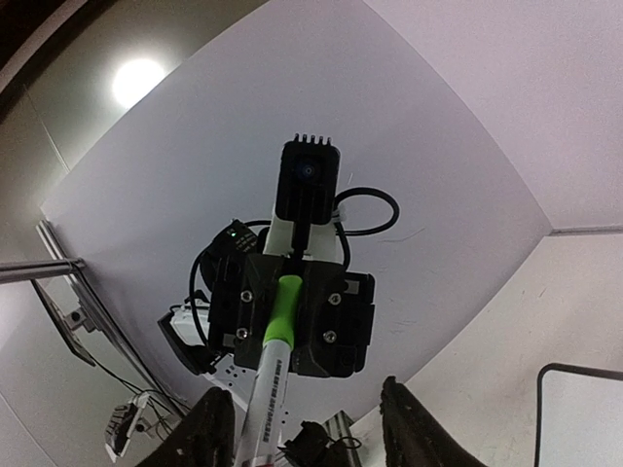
**Question:** Find the real distance, not the image one, between the point at 537,129 and the point at 546,321.
(1) 1073 millimeters
(2) 413 millimeters
(3) 1731 millimeters
(4) 666 millimeters
**Answer:** 2

**Question:** Determine the distance from the point at 445,412 to the point at 361,414.
(1) 165 millimeters
(2) 103 millimeters
(3) 267 millimeters
(4) 431 millimeters
**Answer:** 3

**Question:** is the point at 537,129 behind the point at 398,416 depth-wise
(1) No
(2) Yes
**Answer:** 2

**Question:** Which has more distance from the camera: the point at 485,29 or the point at 361,414?
(1) the point at 361,414
(2) the point at 485,29
**Answer:** 1

**Question:** how far is the point at 485,29 from the point at 398,416 in real life
(1) 1503 millimeters
(2) 3087 millimeters
(3) 732 millimeters
**Answer:** 3

